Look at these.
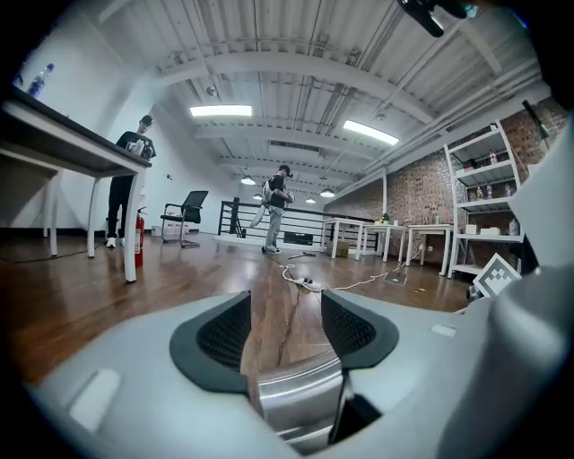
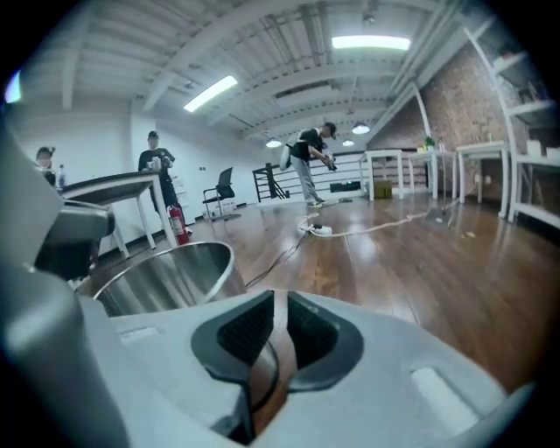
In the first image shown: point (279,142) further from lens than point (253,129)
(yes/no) yes
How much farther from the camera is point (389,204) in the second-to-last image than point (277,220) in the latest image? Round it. 161 centimeters
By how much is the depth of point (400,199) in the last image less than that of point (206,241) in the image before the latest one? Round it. 92 centimeters
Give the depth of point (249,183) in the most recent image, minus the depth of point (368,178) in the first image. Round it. 105 centimeters
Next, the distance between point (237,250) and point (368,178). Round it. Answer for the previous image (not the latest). approximately 464 centimeters
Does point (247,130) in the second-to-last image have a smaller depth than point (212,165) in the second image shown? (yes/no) yes
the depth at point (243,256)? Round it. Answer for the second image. approximately 78 centimeters
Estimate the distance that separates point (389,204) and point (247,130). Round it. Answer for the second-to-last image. approximately 424 centimeters
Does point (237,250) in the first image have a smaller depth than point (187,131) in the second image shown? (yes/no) yes
